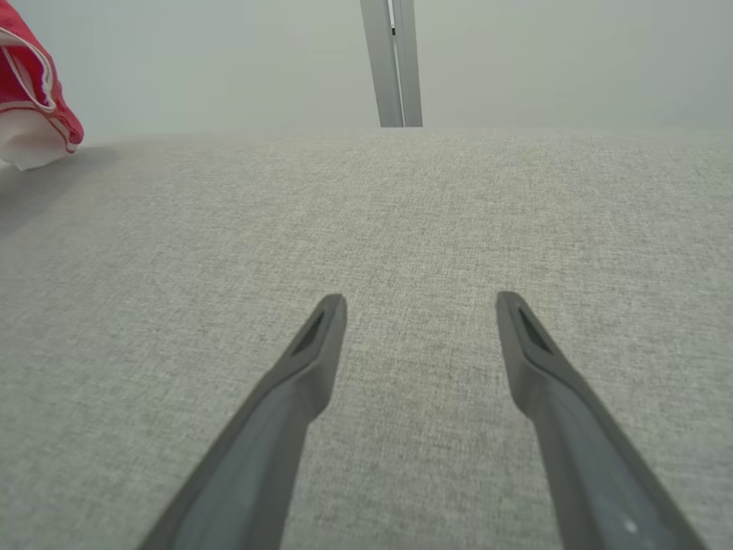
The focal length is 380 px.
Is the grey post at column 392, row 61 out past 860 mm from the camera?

No.

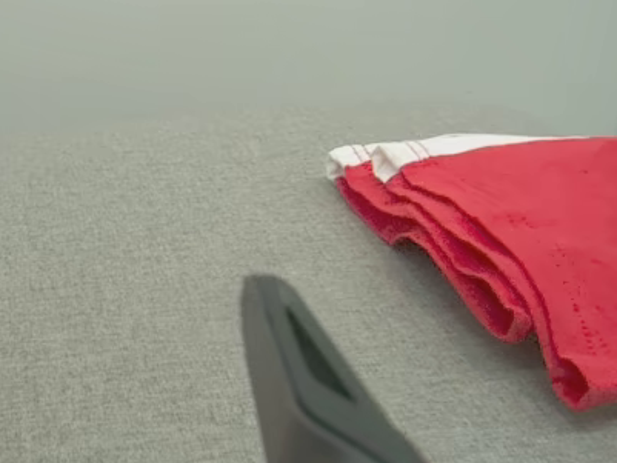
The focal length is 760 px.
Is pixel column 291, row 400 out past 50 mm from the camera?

Yes.

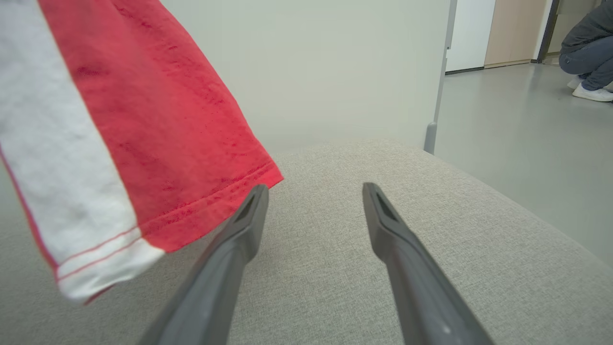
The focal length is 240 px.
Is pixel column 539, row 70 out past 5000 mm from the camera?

No.

